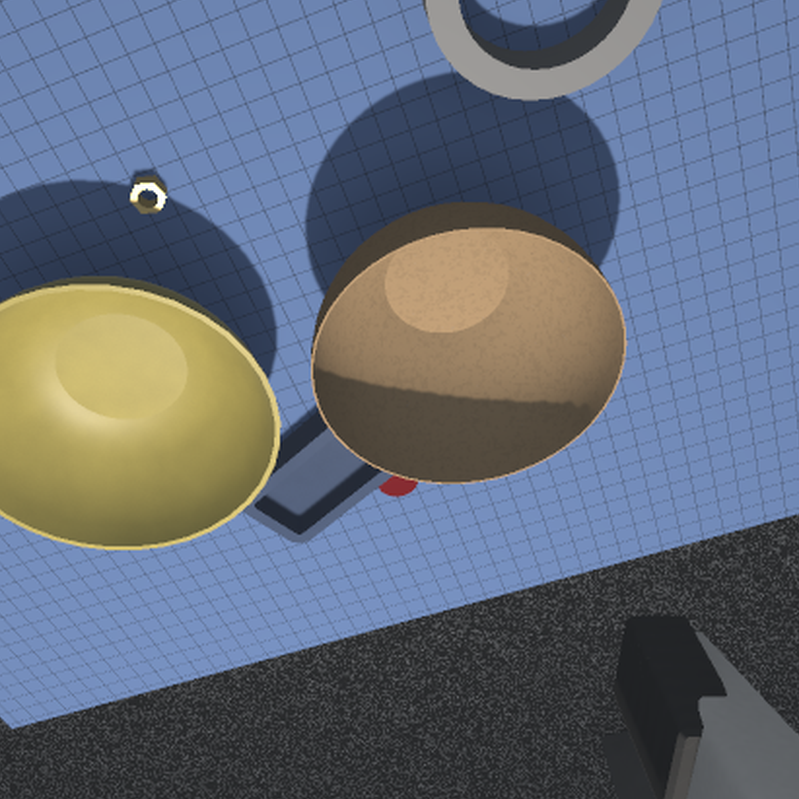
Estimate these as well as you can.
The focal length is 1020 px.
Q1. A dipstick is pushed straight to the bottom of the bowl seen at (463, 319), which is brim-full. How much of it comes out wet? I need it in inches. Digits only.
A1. 3.1

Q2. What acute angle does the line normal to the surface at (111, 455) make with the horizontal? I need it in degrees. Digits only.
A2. 50

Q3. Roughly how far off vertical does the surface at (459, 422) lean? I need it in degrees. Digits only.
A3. 25

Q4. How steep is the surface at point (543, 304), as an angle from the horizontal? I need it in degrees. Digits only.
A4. 48

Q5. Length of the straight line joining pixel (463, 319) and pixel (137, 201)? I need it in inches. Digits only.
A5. 7.4

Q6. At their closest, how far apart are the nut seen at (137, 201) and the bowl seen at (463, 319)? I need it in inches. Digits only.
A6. 3.7

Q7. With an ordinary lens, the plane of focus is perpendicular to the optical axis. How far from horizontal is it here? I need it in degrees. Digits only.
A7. 39

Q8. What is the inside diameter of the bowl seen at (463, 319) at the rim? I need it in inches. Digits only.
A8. 5.8

